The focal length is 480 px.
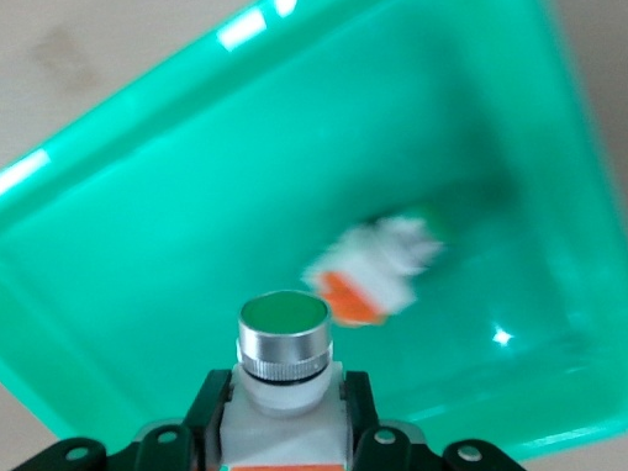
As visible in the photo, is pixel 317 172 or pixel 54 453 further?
pixel 317 172

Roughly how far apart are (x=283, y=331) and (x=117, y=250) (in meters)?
0.17

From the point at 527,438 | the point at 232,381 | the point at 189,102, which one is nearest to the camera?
the point at 232,381

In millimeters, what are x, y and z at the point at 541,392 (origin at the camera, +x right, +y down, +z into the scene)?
(131, 91, 277)

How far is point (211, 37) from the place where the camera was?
0.630 feet

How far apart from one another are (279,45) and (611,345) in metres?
0.21

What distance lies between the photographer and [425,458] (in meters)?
0.12

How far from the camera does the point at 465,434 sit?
286 mm

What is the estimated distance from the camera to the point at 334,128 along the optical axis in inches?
8.67

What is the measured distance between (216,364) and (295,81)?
0.18 m

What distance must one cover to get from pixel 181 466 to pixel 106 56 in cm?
18.7

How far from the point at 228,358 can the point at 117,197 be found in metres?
0.12

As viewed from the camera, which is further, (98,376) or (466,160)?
(98,376)

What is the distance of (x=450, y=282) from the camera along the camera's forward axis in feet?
0.84

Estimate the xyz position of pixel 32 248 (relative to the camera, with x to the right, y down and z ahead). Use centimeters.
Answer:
(-16.3, 0.7, 27.7)

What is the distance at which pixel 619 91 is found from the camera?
19.9 centimetres

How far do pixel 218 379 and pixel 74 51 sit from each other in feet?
0.55

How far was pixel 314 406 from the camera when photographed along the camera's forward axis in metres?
0.15

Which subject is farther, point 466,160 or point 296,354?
point 466,160

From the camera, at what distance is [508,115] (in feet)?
0.65

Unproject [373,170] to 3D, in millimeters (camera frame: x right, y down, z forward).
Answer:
(28, -31, 228)

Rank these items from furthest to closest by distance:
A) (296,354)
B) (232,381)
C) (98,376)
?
(98,376) → (232,381) → (296,354)

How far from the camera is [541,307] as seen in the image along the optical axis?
256 mm
